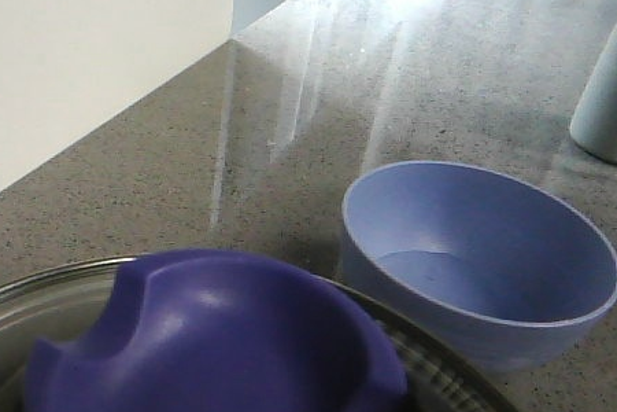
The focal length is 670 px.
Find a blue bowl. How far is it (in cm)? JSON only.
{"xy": [464, 247], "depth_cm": 43.5}
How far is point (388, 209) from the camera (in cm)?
42.6
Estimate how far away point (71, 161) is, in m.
0.510
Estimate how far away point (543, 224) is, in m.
0.412
